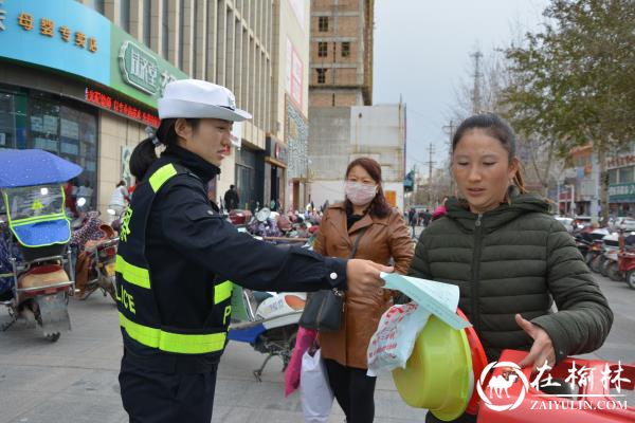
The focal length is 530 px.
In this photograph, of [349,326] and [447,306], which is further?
[349,326]

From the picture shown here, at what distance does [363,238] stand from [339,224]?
20 centimetres

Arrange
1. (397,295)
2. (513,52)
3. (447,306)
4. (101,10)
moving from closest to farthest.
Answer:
(447,306)
(397,295)
(101,10)
(513,52)

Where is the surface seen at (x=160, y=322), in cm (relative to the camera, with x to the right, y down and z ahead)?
(-52, 37, 177)

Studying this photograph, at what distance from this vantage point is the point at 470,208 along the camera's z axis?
193cm

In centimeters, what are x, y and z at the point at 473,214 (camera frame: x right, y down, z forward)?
(56, 1, 190)

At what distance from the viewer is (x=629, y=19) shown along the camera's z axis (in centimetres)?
1190

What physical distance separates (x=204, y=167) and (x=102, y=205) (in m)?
12.4

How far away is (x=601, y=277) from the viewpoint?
12.9 m

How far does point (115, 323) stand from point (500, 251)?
5.86m

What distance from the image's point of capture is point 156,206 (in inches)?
69.4

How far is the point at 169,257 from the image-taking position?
1.77m

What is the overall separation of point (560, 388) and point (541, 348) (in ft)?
0.57

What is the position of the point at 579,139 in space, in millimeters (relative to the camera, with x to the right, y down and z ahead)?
(8466, -2343, 17219)

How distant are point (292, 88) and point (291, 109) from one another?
6.83 ft

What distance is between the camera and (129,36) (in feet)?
43.7

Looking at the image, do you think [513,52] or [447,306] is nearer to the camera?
[447,306]

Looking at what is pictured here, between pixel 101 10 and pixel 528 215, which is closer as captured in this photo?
pixel 528 215

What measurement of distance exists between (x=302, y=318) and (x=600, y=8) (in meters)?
13.6

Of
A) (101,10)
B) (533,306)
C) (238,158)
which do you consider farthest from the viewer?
(238,158)

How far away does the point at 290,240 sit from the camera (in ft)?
25.4

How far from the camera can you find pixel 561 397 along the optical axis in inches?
51.7

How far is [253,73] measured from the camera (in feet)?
87.2
